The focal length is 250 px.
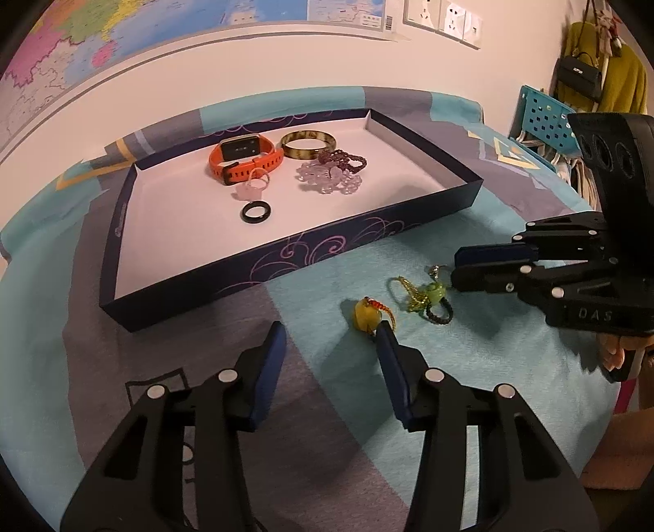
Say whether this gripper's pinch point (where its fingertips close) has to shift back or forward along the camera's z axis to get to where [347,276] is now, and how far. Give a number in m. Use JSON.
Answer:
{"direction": "forward", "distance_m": 0.023}

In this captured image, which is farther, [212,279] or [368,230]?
[368,230]

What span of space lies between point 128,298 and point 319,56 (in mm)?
381

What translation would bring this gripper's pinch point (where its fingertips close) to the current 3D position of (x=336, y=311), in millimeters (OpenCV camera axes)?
(4, -9, 8)

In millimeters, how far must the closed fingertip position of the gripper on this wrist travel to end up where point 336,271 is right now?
39

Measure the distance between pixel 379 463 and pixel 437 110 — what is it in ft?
1.864

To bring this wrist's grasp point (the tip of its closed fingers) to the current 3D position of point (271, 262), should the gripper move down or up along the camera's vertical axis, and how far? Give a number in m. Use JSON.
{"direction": "up", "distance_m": 0.036}

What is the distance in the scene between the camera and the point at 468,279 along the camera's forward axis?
0.138 m

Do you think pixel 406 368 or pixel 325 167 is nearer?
pixel 406 368

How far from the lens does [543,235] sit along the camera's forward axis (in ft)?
0.411

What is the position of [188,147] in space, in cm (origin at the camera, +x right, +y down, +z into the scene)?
(-15.0, -12.5, 21.7)

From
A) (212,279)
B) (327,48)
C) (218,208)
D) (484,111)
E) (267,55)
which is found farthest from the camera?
(484,111)

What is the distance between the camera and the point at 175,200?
191mm

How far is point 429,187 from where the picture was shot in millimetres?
222

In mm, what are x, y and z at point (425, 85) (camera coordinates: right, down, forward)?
(196, -363, 388)

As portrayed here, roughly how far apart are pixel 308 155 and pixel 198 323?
0.185 metres

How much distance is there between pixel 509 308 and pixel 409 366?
114 mm

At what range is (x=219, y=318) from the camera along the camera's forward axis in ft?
0.428

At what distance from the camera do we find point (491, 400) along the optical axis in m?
0.061

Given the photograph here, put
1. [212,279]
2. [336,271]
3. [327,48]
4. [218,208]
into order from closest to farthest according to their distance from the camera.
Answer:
1. [212,279]
2. [336,271]
3. [218,208]
4. [327,48]

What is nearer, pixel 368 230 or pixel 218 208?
pixel 368 230

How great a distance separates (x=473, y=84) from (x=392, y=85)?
10.88 inches

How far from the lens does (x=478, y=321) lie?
13.6 cm

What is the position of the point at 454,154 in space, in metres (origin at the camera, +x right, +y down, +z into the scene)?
(0.167, -0.147, 0.283)

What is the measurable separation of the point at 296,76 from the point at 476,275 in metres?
0.349

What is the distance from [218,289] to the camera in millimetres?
131

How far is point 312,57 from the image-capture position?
27.6 centimetres
